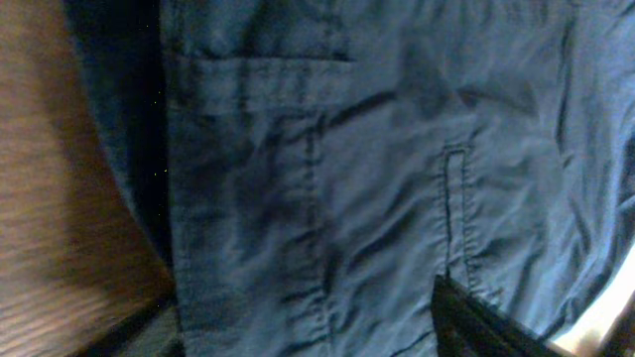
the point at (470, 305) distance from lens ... 2.9 inches.
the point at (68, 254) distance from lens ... 3.2 inches.
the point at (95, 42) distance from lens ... 2.8 inches.
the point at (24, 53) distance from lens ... 2.8 inches.
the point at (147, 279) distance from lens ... 3.7 inches.
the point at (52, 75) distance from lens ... 3.0 inches.
